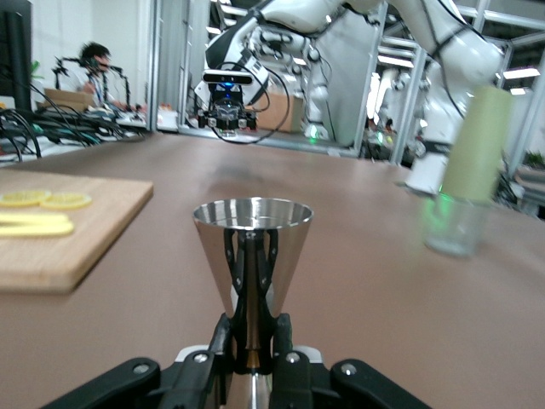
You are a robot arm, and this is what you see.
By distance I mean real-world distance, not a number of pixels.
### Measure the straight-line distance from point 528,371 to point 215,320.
24.3cm.

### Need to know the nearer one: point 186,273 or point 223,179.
Point 186,273.

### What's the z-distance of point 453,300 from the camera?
34.5cm.

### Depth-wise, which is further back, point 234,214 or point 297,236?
Point 234,214.

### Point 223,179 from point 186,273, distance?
46.6cm.

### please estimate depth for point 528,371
25.1cm.

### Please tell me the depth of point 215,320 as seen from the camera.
25.7cm.

